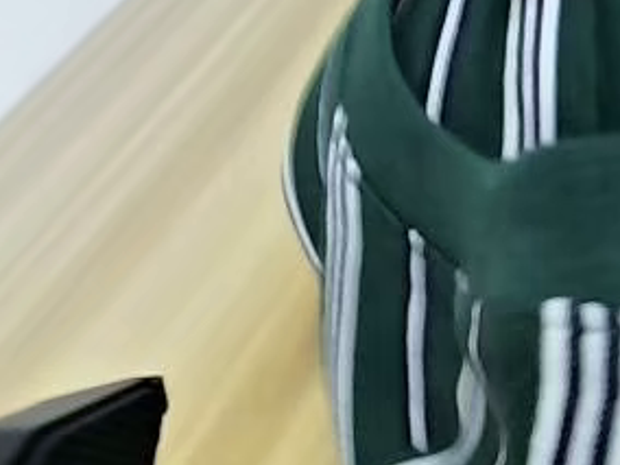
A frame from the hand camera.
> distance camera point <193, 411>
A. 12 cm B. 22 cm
B
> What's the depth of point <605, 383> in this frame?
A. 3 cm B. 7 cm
B
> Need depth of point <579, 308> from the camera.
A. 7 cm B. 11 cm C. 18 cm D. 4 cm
A
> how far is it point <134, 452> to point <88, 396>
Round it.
1 cm
